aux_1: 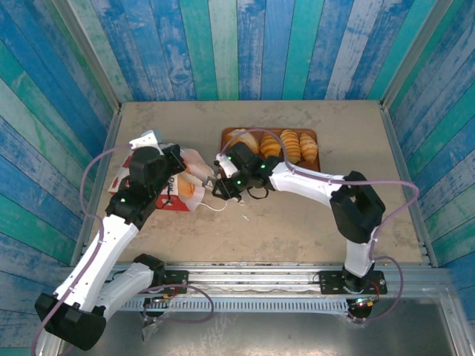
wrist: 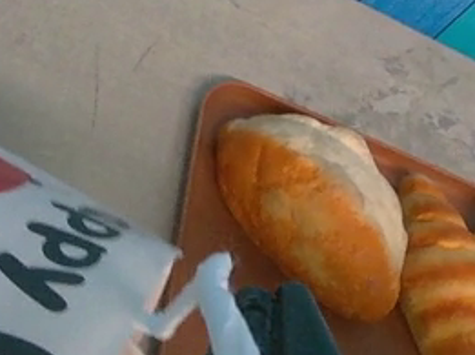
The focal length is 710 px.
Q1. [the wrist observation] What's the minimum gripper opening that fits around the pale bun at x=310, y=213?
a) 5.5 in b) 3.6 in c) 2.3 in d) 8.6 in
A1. b

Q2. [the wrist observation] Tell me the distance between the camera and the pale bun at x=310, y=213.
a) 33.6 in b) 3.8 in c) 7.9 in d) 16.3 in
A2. d

